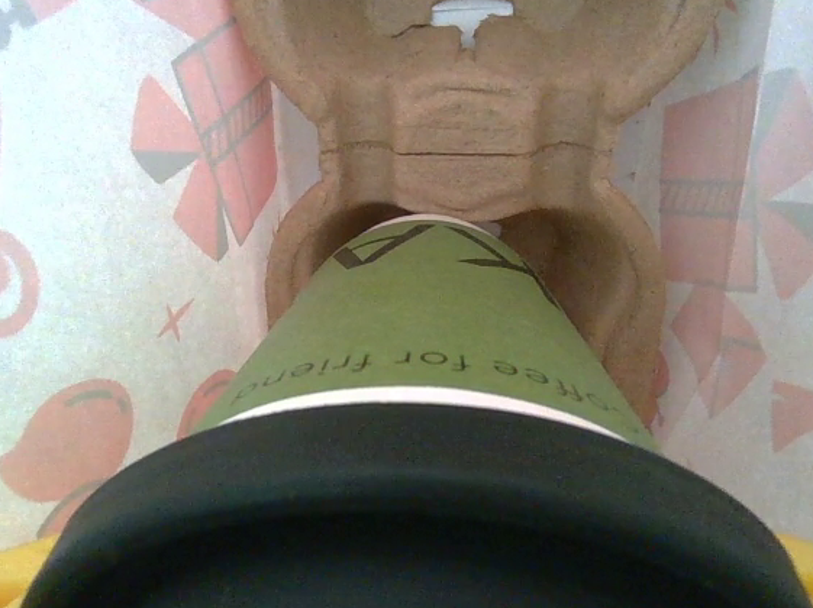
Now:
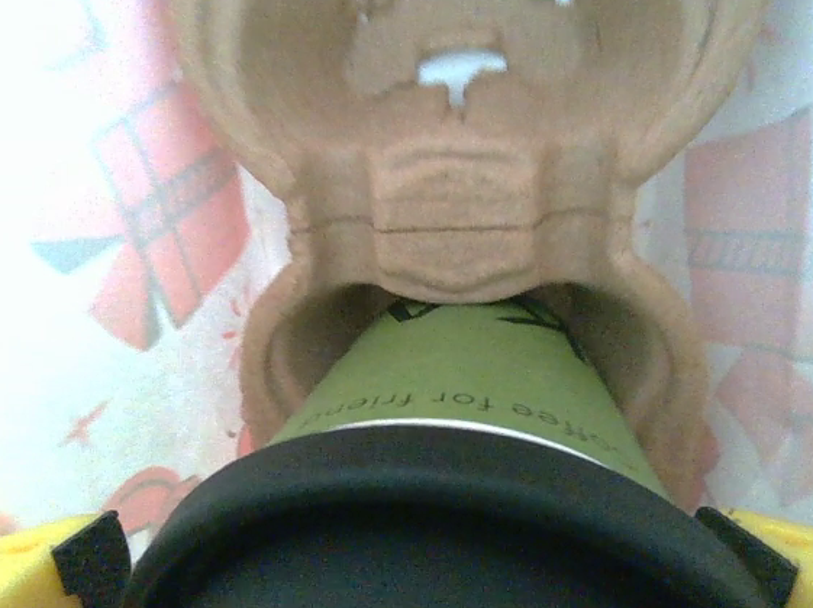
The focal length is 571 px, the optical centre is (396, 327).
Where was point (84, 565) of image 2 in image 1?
on the gripper
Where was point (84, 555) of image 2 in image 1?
on the gripper
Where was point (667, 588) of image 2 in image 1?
on the gripper
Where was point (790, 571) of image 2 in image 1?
on the gripper
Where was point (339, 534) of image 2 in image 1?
on the gripper
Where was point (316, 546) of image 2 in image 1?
on the gripper
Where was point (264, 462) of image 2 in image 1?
on the gripper
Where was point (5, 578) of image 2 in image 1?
on the gripper
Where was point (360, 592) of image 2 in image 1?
on the gripper
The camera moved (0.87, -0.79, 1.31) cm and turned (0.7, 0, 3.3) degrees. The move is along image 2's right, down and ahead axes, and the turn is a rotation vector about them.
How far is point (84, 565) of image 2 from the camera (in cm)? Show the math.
In image 1: it moves with the camera, so can't triangulate
Depth: about 8.2 cm
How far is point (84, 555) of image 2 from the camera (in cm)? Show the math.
In image 1: it moves with the camera, so can't triangulate
Depth: about 8.2 cm
